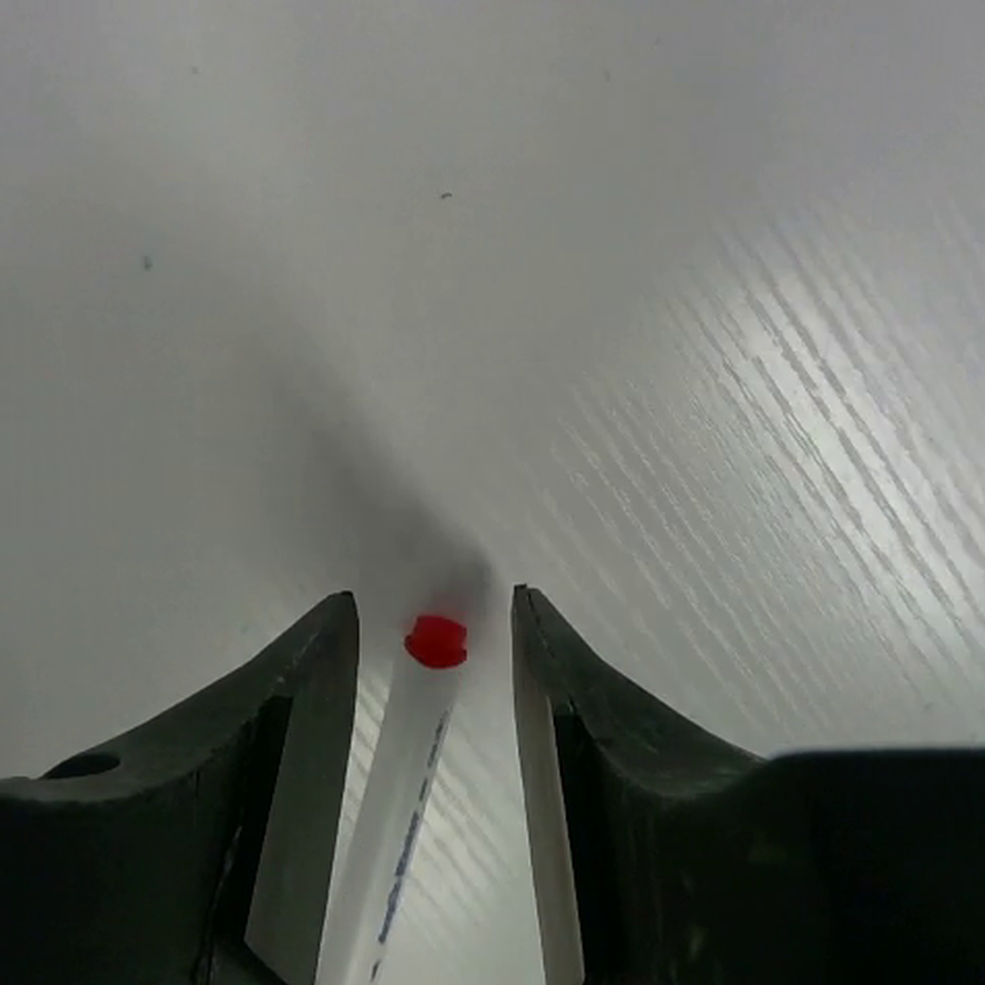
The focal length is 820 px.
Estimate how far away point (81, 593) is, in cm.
16.7
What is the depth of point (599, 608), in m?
0.165
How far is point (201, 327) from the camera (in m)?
0.157
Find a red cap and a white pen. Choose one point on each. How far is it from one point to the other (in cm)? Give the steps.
Red cap: pixel (438, 641), depth ~ 16.4 cm
White pen: pixel (424, 686), depth ~ 16.9 cm
Offset across the image ~ 1.1 cm
Depth offset = 16.9 - 16.4 = 0.5 cm
Straight-line distance = sqrt(offset across the image**2 + depth offset**2) = sqrt(1.1**2 + 0.5**2) = 1.2 cm
